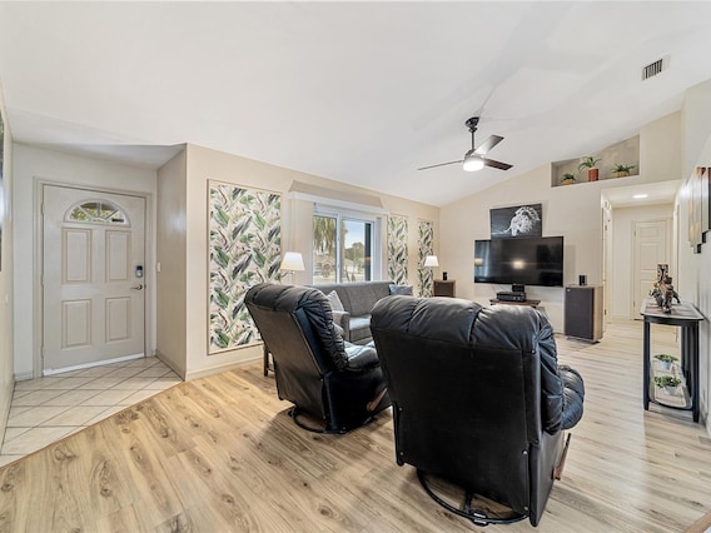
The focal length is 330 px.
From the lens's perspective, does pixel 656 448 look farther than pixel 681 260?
No

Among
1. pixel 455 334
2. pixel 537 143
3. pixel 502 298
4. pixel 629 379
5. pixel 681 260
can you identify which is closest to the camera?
pixel 455 334

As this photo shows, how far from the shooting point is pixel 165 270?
4061 mm

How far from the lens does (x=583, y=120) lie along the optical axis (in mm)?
4570

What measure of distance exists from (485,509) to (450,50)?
3.27 metres

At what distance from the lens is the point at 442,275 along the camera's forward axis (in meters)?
7.26

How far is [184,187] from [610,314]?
8.05 m

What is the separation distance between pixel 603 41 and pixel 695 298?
2.58m

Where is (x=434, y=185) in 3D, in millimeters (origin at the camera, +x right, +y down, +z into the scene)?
(1478, -1498, 6059)

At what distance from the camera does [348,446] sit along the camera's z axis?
2218 millimetres

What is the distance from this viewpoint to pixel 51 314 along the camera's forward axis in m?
3.72

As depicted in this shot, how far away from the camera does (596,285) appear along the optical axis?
5286 mm

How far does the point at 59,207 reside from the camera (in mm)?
3741

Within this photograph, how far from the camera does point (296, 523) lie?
1566mm

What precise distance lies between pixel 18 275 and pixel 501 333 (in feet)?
15.4

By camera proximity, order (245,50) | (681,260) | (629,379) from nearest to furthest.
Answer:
1. (245,50)
2. (629,379)
3. (681,260)

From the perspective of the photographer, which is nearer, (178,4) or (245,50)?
(178,4)

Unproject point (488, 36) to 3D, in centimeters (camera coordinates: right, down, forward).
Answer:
(111, -190, 270)

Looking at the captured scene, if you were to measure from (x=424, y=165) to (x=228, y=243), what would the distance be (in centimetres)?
318

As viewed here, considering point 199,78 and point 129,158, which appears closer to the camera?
point 199,78

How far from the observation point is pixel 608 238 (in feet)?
20.0

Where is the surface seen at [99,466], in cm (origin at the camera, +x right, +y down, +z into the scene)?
(-158, 123, 206)

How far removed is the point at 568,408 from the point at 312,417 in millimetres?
1823
